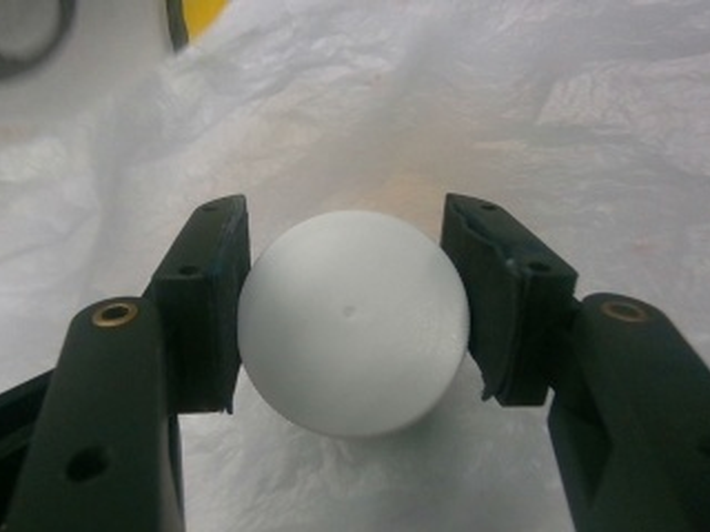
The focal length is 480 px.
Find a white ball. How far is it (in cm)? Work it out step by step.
Position in the image: (353, 311)
Endpoints: (240, 323), (467, 323)
Apparent span = 467 - 240 = 227 px
True span ≈ 4.4 cm
Distance from the camera = focal length · true span / apparent span = 480 · 4.4 / 227 = 9.3 cm
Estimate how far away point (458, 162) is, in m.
0.193
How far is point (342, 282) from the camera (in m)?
0.097
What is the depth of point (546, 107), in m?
0.197
